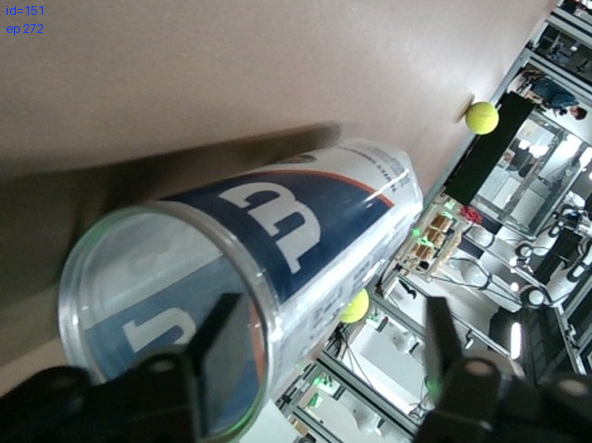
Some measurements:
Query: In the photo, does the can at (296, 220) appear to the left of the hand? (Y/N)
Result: Y
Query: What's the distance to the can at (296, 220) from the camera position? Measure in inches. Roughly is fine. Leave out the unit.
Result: 7
